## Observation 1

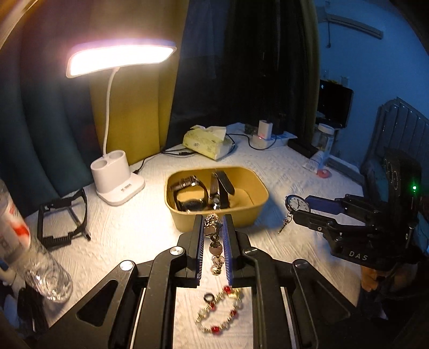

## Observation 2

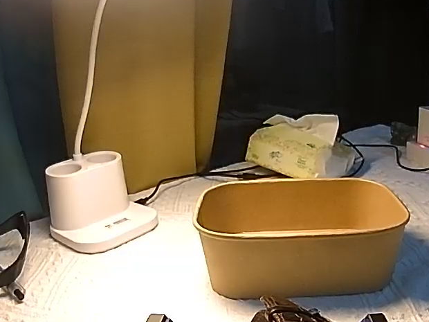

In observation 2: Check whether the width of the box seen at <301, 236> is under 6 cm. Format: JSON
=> {"estimate": false}
